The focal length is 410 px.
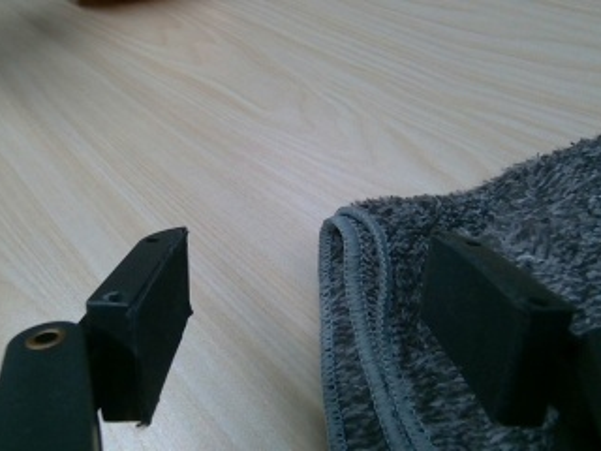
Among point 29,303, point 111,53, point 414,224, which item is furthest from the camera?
point 111,53

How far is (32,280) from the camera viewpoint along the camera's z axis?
0.174 m

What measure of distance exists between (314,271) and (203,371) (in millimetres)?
57

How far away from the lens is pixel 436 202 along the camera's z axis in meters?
0.146

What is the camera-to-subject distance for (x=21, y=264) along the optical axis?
0.180 m

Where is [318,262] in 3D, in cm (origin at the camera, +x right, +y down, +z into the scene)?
(0.7, 1.4, 16.2)

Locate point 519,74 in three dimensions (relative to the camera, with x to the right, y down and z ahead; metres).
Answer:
(0.114, -0.080, 0.224)

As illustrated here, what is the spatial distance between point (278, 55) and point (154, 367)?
22.8 cm

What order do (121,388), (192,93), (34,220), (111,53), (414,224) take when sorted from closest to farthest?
(121,388) → (414,224) → (34,220) → (192,93) → (111,53)

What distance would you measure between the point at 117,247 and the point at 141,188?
35mm

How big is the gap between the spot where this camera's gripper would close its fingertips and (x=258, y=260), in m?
0.061

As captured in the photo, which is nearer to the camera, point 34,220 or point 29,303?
point 29,303

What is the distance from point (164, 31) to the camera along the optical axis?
290 millimetres

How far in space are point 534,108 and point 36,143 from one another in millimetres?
272

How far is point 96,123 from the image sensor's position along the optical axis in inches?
9.25

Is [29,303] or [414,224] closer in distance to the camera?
[414,224]

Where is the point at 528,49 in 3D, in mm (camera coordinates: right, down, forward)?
(125, -97, 235)

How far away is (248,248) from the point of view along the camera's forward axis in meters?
0.175

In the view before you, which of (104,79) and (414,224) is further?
(104,79)

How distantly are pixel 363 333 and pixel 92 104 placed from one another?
0.221 meters

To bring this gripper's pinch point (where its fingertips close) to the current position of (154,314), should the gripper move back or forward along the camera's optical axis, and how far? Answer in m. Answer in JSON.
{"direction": "back", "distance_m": 0.039}

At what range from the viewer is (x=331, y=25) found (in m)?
0.271

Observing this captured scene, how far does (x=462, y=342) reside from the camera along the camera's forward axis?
0.082 meters

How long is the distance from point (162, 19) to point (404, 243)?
0.271 metres

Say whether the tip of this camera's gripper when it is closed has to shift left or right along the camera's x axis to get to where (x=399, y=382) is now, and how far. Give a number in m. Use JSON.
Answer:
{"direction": "right", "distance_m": 0.030}

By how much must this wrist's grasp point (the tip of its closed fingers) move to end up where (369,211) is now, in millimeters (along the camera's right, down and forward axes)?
(24, -11, 29)

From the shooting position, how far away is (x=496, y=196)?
6.15 inches
